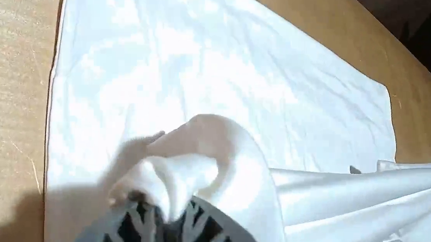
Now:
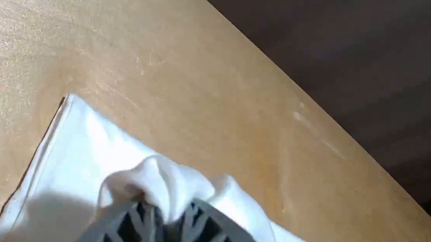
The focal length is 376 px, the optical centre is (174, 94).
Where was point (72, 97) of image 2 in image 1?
out of view
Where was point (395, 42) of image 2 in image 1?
out of view
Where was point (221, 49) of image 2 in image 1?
out of view
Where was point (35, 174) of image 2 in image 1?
out of view
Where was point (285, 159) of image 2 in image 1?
out of view
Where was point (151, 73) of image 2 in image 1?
out of view
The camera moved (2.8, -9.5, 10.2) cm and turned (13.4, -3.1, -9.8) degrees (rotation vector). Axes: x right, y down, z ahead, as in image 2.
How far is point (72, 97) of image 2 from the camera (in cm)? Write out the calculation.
In image 1: out of view, so can't triangulate
Depth ≈ 21.3 cm
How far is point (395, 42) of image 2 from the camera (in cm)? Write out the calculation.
In image 1: out of view, so can't triangulate
Depth ≈ 93.9 cm
